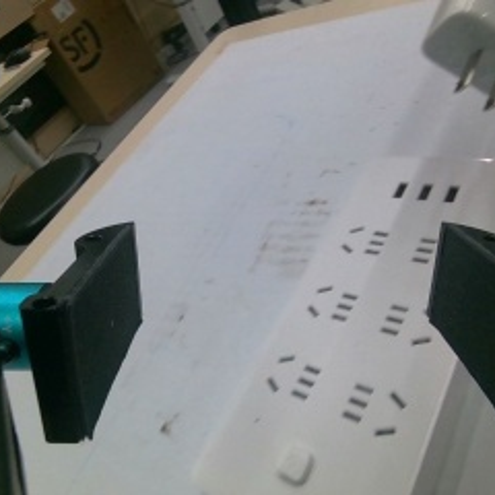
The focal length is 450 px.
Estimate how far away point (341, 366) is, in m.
0.199
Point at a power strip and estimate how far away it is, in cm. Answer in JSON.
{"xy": [343, 419], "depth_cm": 18.3}
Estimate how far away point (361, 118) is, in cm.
37.3
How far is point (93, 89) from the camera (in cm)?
241.3
